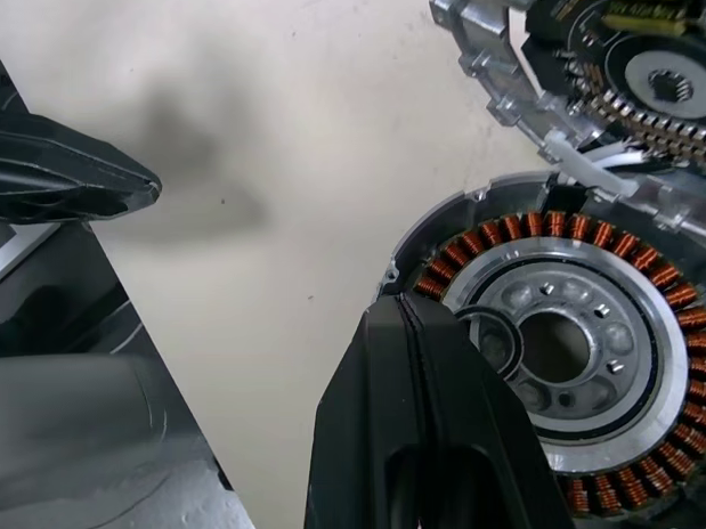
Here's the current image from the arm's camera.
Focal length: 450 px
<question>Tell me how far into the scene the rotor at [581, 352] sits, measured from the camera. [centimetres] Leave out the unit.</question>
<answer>11.8</answer>
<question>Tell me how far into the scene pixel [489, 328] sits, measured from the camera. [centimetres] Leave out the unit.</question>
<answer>12.2</answer>
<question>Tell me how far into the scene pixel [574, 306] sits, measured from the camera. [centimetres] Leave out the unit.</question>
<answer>12.1</answer>
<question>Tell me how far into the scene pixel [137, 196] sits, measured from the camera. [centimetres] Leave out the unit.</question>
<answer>13.1</answer>
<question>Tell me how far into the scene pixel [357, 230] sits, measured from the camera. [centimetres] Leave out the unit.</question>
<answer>16.3</answer>
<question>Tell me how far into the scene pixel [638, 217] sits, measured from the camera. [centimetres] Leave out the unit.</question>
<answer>12.2</answer>
